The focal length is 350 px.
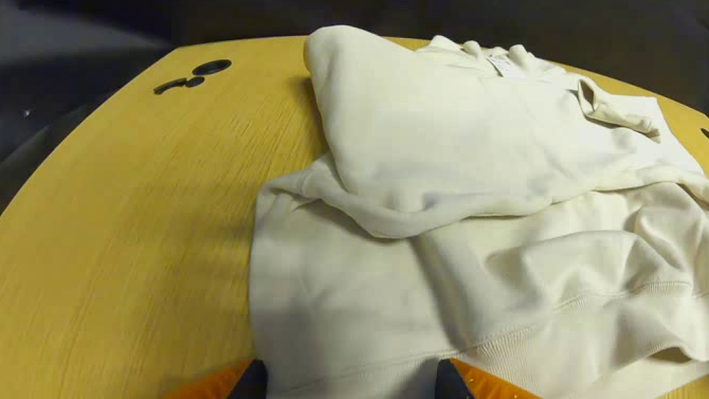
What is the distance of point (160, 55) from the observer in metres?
0.456

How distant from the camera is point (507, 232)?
19.3 centimetres

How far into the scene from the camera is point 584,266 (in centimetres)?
15.9

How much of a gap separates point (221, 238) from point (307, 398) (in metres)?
0.122

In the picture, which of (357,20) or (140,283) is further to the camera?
(357,20)

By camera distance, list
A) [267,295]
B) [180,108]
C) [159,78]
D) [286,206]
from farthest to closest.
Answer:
[159,78] > [180,108] > [286,206] > [267,295]

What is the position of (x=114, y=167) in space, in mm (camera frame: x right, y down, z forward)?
(-226, -40, 262)

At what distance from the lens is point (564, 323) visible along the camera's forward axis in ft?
0.450

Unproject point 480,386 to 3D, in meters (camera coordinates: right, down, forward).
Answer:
(0.050, 0.081, 0.106)

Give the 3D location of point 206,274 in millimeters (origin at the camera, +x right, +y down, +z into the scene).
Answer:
(-87, 49, 181)

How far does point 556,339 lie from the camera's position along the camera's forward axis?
13.2cm

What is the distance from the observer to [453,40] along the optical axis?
43.6 centimetres

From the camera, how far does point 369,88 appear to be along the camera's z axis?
25.5cm

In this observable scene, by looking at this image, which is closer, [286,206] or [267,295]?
[267,295]

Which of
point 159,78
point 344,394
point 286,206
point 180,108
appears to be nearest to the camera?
point 344,394

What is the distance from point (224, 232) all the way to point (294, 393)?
12.1 cm

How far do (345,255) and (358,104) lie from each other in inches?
5.23

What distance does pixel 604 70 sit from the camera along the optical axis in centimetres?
41.3

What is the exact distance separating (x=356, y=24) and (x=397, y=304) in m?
0.439

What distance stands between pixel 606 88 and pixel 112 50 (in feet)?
2.575

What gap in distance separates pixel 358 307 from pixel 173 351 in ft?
0.350

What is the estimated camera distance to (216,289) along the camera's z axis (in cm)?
17.5
